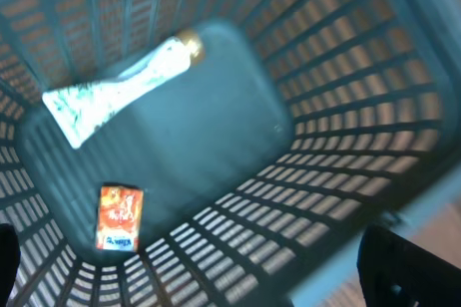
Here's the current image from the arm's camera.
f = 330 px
If the white Pantene sachet at x=83, y=104 slid sideways at a constant speed, which way, left or right, would get it out of the photo later?
right

Viewed upside down, would the white Pantene sachet at x=83, y=104 look lower in the photo than the small orange tissue packet at x=120, y=197?
yes

